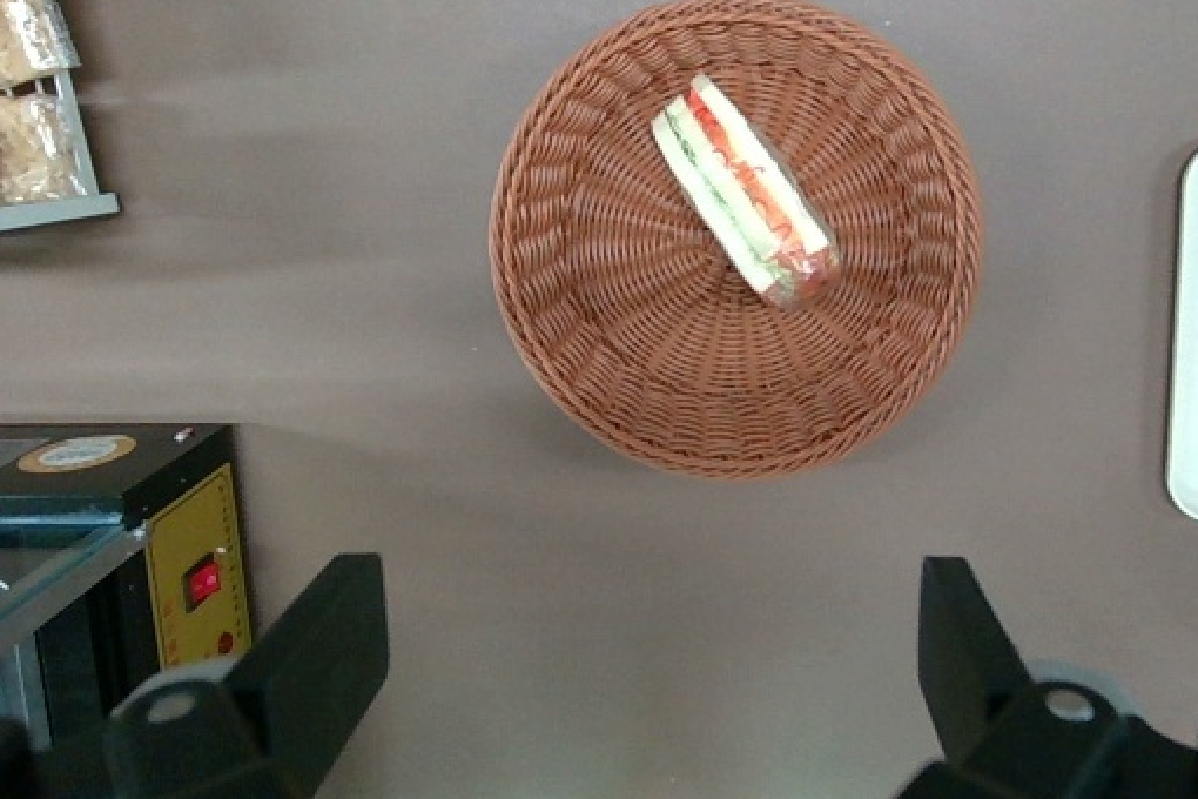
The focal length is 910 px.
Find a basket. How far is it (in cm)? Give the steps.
Position in the image: (581, 292)
Opposite edges: (489, 236), (980, 236)
Size in pixels = 980 - 489 = 491 px
Real size: about 29.1 cm
Distance = focal length * real size / size in pixels = 910 * 29.1 / 491 = 53.9 cm
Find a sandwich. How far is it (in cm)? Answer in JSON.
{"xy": [741, 189], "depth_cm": 49.4}
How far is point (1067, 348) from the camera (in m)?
0.611
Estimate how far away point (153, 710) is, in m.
0.102
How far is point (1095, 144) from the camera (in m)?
0.586
